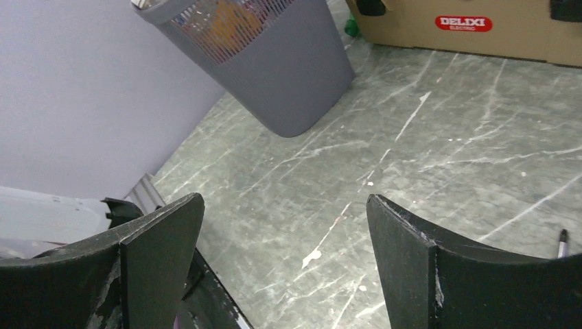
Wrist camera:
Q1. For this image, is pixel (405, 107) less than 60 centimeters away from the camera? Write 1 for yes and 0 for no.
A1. 1

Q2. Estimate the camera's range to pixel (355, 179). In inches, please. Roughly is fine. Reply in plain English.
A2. Looking through the camera, pixel (355, 179) is about 17 inches away.

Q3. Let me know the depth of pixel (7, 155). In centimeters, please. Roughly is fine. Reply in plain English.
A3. The z-distance from the camera to pixel (7, 155) is 58 centimeters.

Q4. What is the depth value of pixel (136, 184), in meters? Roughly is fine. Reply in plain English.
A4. Pixel (136, 184) lies at roughly 0.76 meters from the camera.

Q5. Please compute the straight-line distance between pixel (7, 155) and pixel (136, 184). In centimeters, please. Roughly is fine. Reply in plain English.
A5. A straight line from pixel (7, 155) to pixel (136, 184) would be 25 centimeters long.

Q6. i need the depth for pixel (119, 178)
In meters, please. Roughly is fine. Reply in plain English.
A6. Pixel (119, 178) is at a depth of 0.73 meters.

